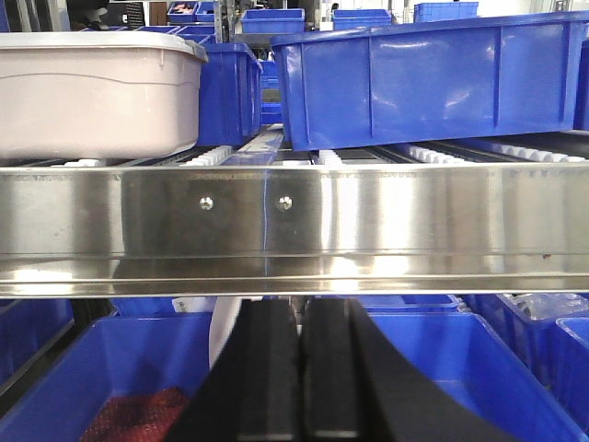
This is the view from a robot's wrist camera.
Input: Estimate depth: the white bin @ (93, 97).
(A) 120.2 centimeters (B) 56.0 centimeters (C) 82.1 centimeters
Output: B
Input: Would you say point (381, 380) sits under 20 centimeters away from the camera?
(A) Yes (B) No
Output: A
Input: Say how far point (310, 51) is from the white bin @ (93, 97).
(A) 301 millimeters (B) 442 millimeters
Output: A
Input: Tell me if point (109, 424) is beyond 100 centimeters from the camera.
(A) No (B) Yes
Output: A
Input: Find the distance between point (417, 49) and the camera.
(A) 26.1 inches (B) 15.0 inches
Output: A
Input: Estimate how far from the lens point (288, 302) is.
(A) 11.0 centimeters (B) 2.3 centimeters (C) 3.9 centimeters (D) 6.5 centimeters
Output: A
